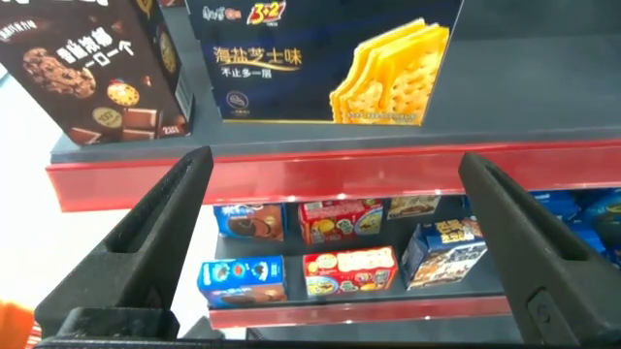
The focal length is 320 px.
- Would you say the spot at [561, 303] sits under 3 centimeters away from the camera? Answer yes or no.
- no
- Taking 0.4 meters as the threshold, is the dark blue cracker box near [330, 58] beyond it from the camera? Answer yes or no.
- no
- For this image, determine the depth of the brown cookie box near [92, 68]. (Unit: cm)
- 20.4 centimeters from the camera.
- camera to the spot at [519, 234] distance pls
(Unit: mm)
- 88 millimeters.
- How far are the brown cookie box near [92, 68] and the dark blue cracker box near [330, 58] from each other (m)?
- 0.152 meters or so.
